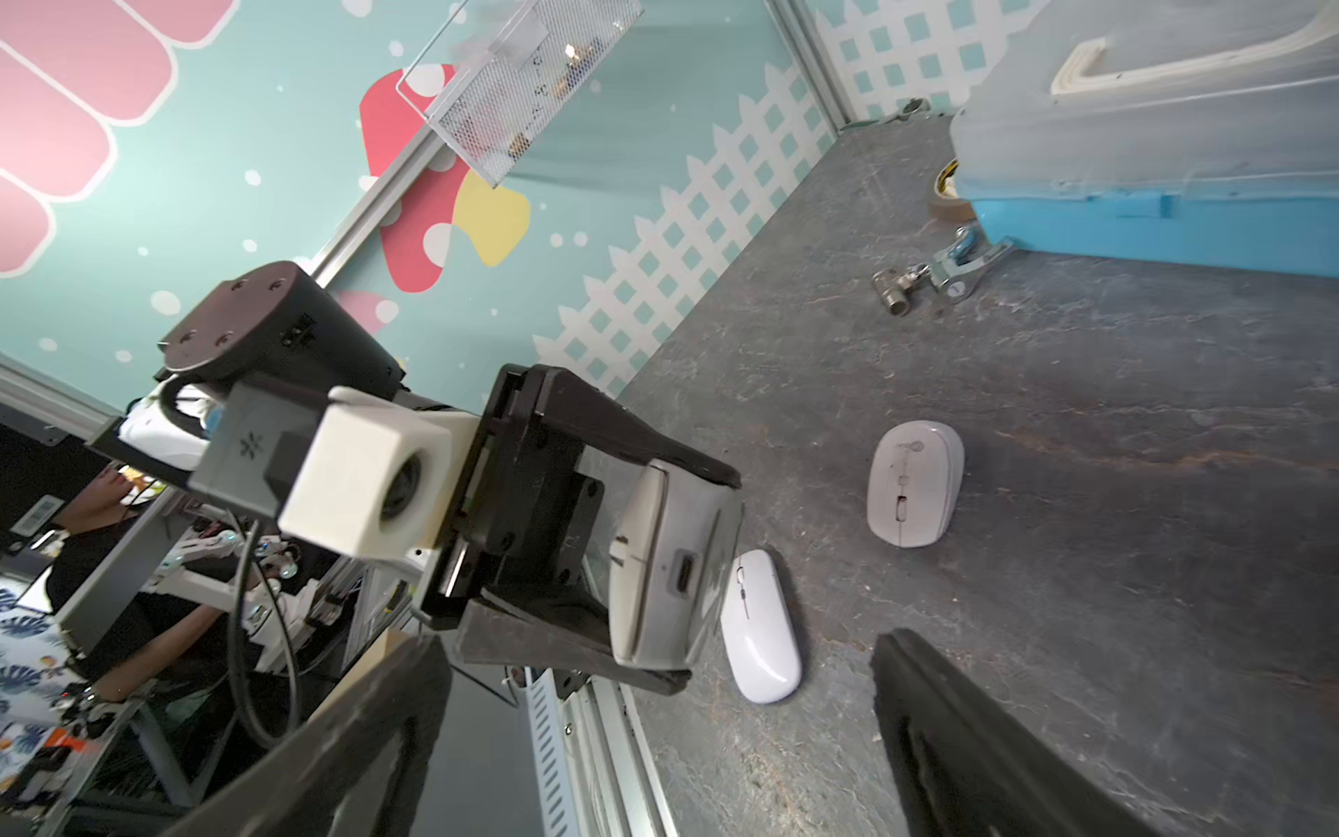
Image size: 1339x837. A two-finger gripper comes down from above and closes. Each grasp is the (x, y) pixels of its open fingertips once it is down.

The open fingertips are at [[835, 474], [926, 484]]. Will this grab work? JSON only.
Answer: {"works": false, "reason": "finger_hits_object"}

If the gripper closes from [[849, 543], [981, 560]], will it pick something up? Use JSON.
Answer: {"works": false, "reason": "slips"}

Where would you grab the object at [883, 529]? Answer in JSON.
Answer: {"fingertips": [[865, 481], [976, 494]]}

